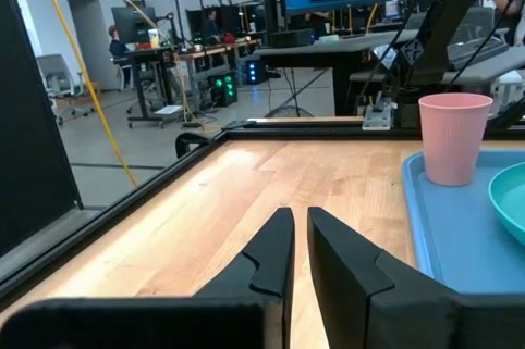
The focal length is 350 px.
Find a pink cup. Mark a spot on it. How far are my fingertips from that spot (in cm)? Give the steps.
Where the fingertips would meet: at (296, 218), depth ≈ 11.0 cm
Pink cup: at (452, 111), depth ≈ 41.5 cm
Ahead = object depth - fingertip depth = 41.5 - 11.0 = 30.5 cm
Right of the fingertips ≈ 21.4 cm
Down from the fingertips ≈ -7.3 cm
Straight-line distance = sqrt(ahead^2 + right^2 + down^2) = sqrt(30.5^2 + 21.4^2 + (-7.3)^2) = 38.0 cm
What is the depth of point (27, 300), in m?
0.335
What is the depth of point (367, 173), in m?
0.534
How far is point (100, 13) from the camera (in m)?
5.143
